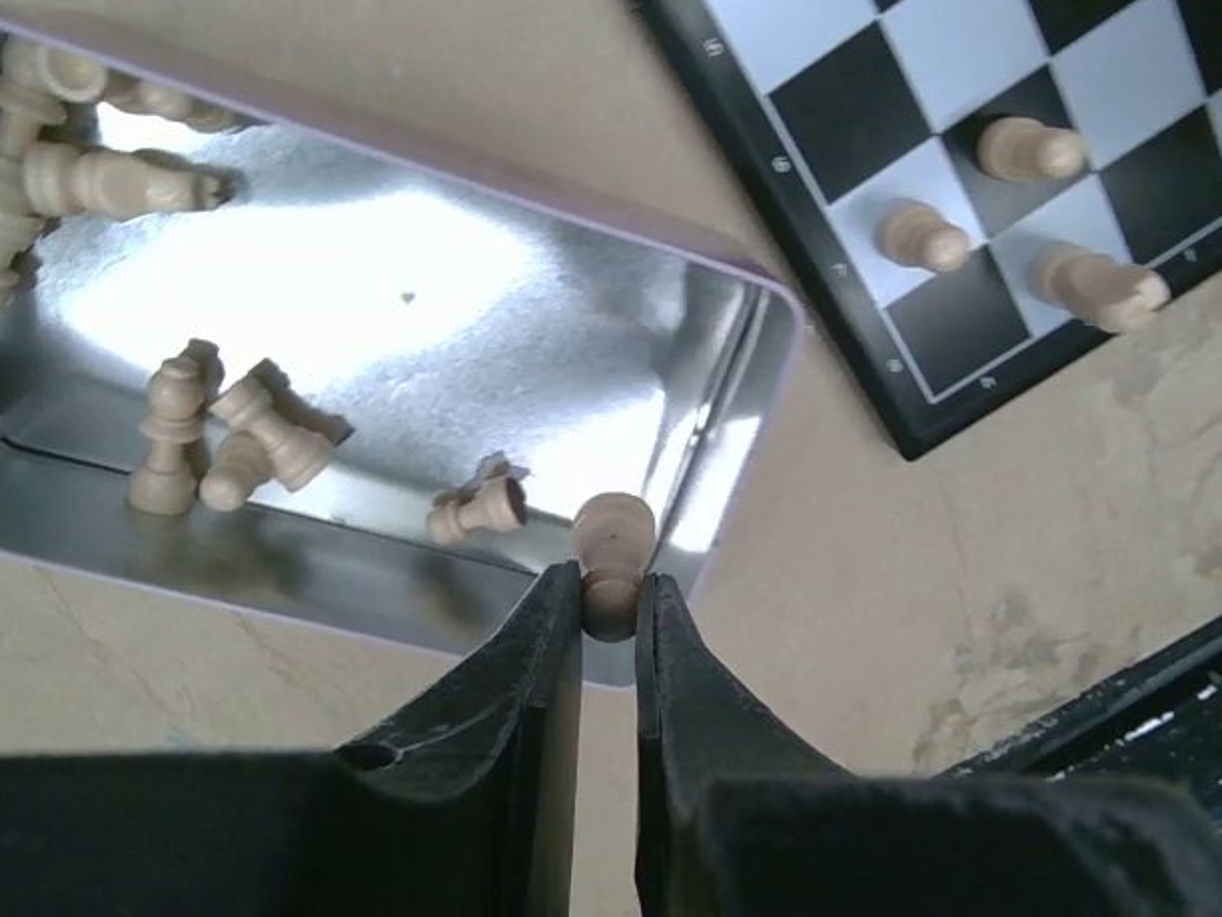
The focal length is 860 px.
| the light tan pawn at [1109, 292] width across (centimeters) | 1.7 |
